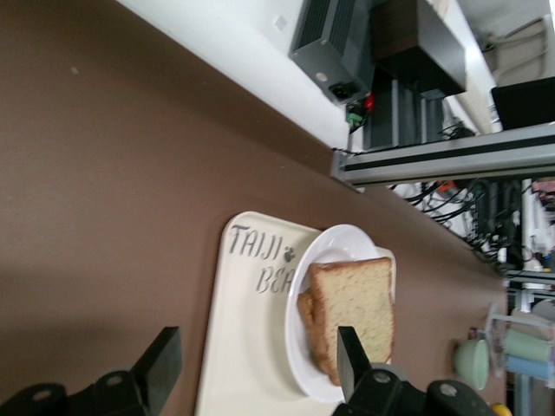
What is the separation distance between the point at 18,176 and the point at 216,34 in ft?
0.777

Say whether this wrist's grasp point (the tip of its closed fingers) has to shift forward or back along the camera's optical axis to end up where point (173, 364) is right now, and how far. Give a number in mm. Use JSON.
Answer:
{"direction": "back", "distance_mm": 20}

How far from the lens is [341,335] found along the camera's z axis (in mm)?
142

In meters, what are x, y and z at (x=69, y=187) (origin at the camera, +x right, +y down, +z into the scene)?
(-0.158, -0.018, 0.250)

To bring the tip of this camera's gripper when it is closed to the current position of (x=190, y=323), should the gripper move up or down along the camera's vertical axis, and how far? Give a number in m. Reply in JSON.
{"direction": "down", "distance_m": 0.044}

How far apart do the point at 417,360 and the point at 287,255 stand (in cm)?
45.3

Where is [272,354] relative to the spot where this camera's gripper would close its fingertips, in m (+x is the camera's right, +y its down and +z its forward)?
(0.002, 0.103, 0.225)

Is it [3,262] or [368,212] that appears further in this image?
[368,212]

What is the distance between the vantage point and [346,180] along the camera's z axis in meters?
0.498

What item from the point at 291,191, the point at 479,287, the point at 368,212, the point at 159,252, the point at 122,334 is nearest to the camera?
the point at 122,334

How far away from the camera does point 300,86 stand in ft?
1.487

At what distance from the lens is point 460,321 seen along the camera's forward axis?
0.874 metres

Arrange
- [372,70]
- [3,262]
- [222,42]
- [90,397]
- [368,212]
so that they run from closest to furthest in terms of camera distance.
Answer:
1. [90,397]
2. [3,262]
3. [222,42]
4. [372,70]
5. [368,212]

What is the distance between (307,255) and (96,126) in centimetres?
26.1

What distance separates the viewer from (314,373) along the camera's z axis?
43.9 centimetres

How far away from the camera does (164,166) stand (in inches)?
12.01

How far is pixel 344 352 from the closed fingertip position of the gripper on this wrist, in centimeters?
5.0

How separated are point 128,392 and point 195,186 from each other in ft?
0.790

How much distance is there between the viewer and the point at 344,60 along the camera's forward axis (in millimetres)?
426

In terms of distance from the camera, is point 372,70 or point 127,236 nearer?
point 127,236

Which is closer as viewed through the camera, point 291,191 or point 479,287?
point 291,191

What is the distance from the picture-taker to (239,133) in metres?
0.371

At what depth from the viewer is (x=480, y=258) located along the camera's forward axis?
104.5cm

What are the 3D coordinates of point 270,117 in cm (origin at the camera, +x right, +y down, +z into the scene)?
(-1.1, -11.4, 40.7)

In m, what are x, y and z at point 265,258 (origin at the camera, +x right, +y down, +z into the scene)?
(-0.017, 0.054, 0.386)

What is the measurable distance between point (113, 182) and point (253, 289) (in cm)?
18.3

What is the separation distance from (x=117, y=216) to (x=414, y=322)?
2.009ft
